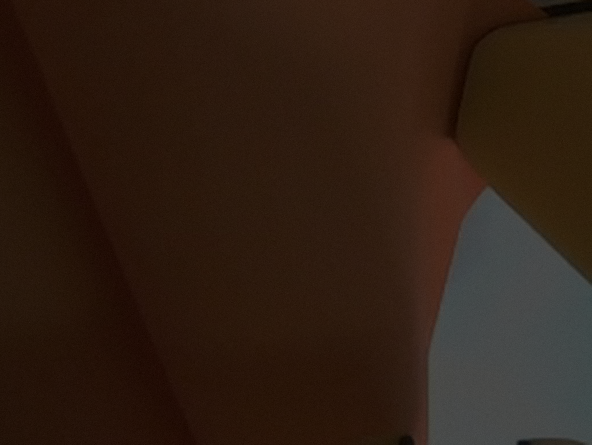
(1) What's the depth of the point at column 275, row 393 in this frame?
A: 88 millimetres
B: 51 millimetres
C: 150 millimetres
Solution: A
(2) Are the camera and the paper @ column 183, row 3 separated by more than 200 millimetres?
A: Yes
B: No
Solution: B
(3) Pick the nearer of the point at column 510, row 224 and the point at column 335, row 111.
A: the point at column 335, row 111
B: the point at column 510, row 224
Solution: A
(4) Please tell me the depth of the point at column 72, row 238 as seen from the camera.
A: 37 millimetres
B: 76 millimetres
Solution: B
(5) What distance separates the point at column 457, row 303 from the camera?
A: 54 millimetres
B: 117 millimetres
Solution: B
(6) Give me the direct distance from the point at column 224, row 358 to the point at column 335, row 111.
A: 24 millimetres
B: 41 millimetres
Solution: A
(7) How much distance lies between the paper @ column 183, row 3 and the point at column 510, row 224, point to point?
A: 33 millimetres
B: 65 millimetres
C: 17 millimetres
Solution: B
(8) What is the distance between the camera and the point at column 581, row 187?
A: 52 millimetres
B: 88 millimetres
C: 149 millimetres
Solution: B
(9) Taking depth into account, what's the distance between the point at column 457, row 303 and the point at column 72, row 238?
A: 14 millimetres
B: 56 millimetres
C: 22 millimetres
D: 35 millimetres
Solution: B
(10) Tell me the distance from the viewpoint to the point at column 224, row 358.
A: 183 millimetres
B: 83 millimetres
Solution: B
